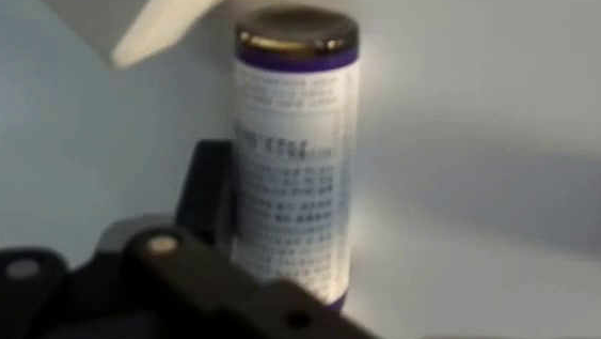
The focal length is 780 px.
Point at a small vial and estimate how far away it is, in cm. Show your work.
Location: (295, 175)
Opposite edges: (232, 155), (352, 157)
Size in pixels = √((352 − 232)² + (157 − 155)²) = 120 px
True size ≈ 2.3 cm
Distance from the camera = focal length × true size ÷ size in pixels = 780 × 2.3 ÷ 120 = 14.9 cm
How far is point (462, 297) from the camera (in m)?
0.164
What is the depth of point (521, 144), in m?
0.149
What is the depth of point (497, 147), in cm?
15.1
